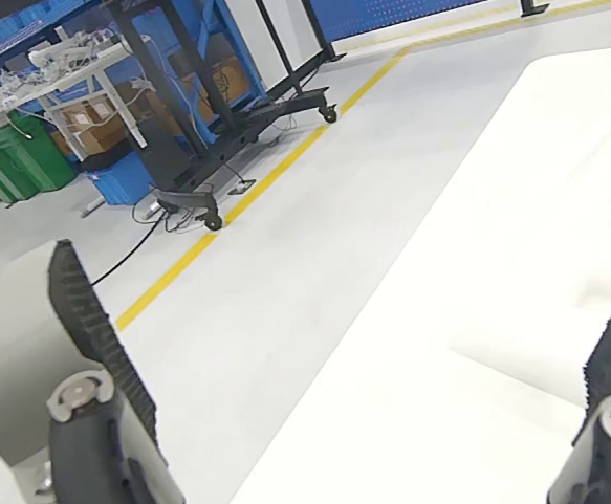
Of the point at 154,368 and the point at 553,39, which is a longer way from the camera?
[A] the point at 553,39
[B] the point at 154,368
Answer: A
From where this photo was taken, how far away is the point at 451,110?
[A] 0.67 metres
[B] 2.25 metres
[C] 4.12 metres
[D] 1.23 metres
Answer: B
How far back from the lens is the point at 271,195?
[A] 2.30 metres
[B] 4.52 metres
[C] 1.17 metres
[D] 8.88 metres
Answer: A
